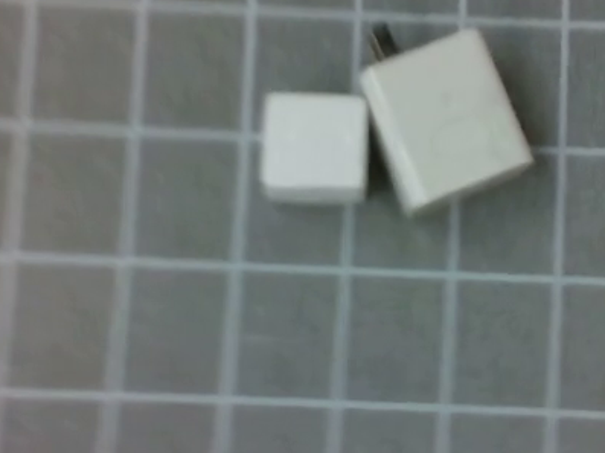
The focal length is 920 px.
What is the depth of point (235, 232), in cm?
34.1
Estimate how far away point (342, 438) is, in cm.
33.9
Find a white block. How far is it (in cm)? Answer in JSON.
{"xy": [316, 131], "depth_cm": 31.3}
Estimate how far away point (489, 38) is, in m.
0.349
